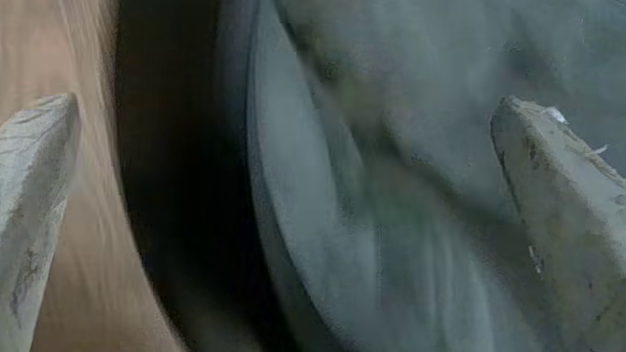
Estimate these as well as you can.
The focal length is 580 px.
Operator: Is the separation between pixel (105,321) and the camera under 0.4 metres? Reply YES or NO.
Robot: NO
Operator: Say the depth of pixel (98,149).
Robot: 0.441 metres
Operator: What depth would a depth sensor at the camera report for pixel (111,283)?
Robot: 0.503 metres
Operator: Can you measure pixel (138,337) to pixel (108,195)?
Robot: 0.152 metres
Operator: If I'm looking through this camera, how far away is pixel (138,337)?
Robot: 0.531 metres
